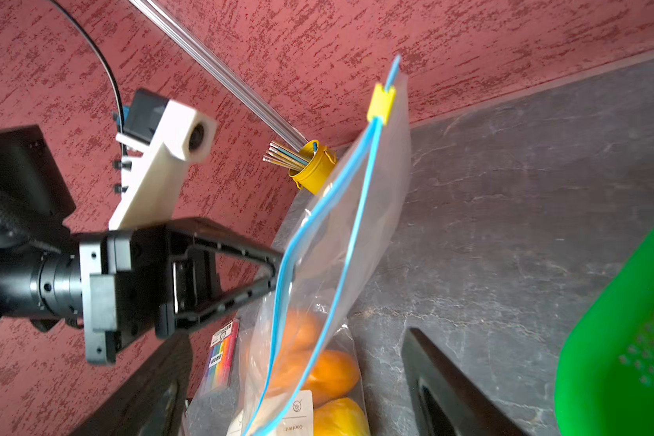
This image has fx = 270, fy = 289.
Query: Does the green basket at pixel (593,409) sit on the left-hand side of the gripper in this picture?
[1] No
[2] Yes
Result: 1
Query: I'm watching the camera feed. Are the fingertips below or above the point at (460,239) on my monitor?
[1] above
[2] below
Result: 2
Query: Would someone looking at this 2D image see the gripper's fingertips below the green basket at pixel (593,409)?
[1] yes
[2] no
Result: 2
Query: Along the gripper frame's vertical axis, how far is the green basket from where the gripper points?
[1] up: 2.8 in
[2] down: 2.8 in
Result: 2
